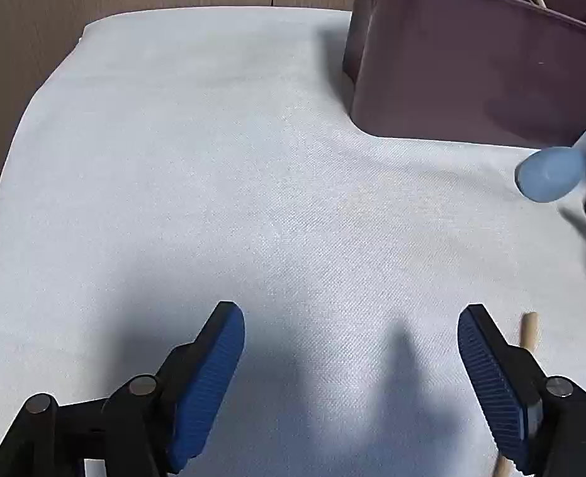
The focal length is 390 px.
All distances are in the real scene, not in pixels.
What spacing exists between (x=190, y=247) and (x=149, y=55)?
0.163m

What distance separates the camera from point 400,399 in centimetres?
14.6

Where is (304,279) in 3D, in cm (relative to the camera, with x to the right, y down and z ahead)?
(0.5, 1.8, 17.1)

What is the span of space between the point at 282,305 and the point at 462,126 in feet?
0.484

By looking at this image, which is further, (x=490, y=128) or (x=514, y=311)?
(x=490, y=128)

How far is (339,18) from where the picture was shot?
289mm

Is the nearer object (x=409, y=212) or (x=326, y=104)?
(x=409, y=212)

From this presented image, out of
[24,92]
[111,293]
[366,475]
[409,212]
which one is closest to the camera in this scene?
[366,475]

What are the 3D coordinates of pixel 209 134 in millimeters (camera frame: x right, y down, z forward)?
(-48, -57, 210)

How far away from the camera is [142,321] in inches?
6.16

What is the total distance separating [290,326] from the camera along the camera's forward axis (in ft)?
0.525

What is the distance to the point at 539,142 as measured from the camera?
217mm

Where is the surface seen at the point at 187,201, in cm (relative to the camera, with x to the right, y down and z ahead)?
(-5.3, -1.7, 18.7)

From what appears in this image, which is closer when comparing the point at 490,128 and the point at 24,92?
the point at 490,128

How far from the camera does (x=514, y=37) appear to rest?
5.85 inches

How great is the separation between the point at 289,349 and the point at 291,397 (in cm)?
2.0

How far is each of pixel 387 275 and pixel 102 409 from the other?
13.5 centimetres

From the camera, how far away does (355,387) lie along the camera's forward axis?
0.487 ft

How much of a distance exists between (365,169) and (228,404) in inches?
5.38

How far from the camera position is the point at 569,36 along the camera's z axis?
0.140 m

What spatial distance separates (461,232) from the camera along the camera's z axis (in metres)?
0.188

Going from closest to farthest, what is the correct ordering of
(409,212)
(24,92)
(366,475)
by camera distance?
(366,475) → (409,212) → (24,92)

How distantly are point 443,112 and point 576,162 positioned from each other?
103mm
